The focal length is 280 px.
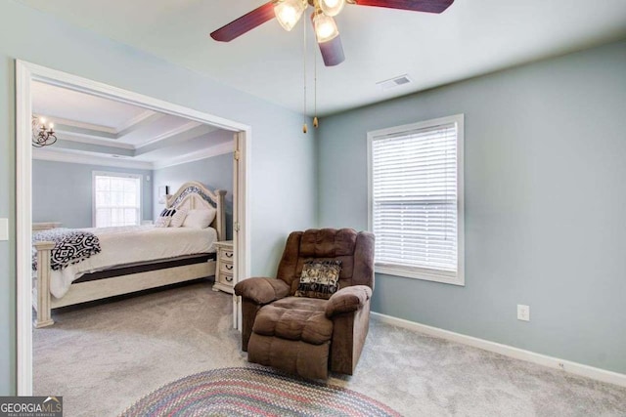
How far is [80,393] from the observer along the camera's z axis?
1880 mm

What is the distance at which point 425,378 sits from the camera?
203 centimetres

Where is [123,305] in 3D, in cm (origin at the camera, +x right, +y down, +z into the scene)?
(-248, 127, 366)

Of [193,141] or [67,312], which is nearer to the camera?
[67,312]

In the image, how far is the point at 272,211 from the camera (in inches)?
122

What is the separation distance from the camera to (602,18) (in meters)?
1.71

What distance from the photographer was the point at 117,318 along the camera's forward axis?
10.4 ft

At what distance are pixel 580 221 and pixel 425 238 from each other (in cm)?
115

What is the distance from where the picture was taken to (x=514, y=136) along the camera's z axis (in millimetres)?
2332

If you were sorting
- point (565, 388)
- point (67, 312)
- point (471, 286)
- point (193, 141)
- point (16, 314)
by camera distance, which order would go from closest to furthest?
point (16, 314), point (565, 388), point (471, 286), point (67, 312), point (193, 141)

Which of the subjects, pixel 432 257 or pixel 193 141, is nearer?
pixel 432 257

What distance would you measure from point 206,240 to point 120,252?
1.29 metres

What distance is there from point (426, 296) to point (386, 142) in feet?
5.47

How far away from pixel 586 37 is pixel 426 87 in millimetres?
1110

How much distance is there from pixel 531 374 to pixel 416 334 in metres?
0.91

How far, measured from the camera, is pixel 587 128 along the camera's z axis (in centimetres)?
206

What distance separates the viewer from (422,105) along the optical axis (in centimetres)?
282

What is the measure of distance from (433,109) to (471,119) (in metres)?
0.37

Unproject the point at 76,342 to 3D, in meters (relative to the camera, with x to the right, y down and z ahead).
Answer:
(-2.20, 1.25, 2.60)

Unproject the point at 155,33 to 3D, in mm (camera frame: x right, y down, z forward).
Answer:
(-1067, -1182, 1884)

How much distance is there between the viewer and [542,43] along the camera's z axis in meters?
1.98

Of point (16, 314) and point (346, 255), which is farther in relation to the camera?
point (346, 255)

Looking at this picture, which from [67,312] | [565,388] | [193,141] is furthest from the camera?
[193,141]
